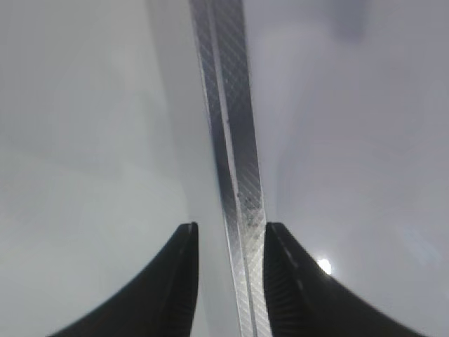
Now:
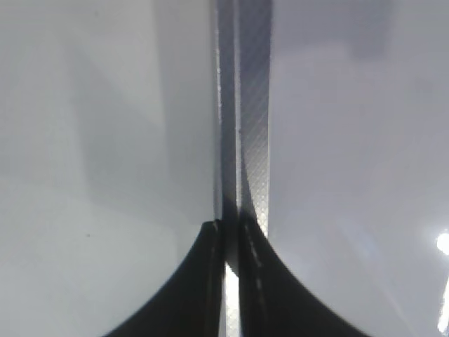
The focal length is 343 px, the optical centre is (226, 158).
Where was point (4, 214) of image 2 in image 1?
[67, 207]
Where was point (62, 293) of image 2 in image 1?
[113, 275]
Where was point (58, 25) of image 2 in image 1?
[105, 55]
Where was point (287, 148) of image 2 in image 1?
[293, 143]
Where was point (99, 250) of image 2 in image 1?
[141, 237]
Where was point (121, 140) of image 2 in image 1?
[155, 143]
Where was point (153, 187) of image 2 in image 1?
[182, 181]
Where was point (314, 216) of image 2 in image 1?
[323, 203]
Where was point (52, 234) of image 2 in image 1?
[104, 223]
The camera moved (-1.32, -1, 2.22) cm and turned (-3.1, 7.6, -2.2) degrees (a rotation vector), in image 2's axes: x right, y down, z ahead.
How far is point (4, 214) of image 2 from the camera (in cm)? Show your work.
In image 1: (67, 207)
Lens distortion: small
With the camera's turn undone = (67, 207) rotated by (3.1, -7.6, 2.2) degrees = (7, 184)
Shift in y = 184 - 214 = -30 px
Pixels from centre = 184 - 158 = 26 px
Depth = (focal length * move down - pixels from centre * move ahead) / shift = (343 * (-1) - 26 * 2.22) / (-30) = (-343 - 57.72) / (-30) = -400.72 / (-30) = 13.4 cm
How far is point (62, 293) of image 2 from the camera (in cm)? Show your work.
In image 1: (113, 275)
Lens distortion: small
With the camera's turn undone = (113, 275) rotated by (3.1, -7.6, 2.2) degrees = (58, 255)
Shift in y = 255 - 293 = -38 px
Pixels from centre = 255 - 158 = 97 px
Depth = (focal length * move down - pixels from centre * move ahead) / shift = (343 * (-1) - 97 * 2.22) / (-38) = (-343 - 215.34) / (-38) = -558.34 / (-38) = 14.7 cm
